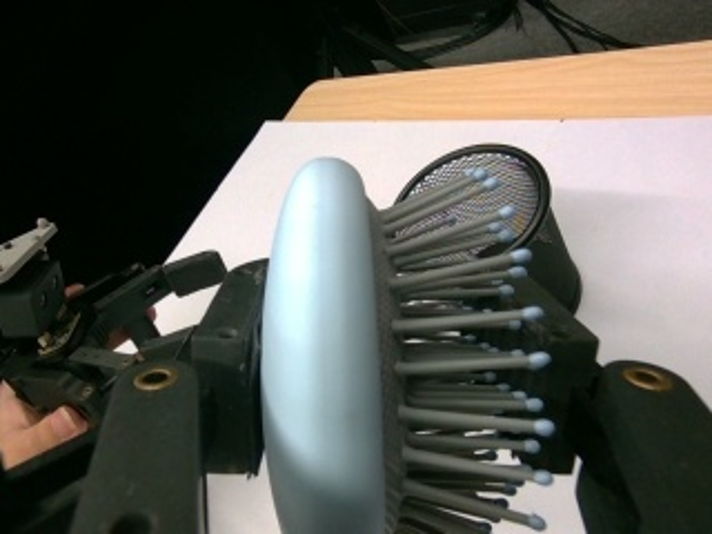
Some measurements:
### Say whether the point at 403,165 sits closer to the lens than the point at 174,81 does.
Yes.

### Say whether the point at 199,83 sits closer to the lens than the point at 586,154 does.
No.

### Say whether the point at 1,319 sits closer to the lens than the point at 370,434 does.
No.

### Would the point at 348,383 be more than 140 mm from the camera in this shot?
No.

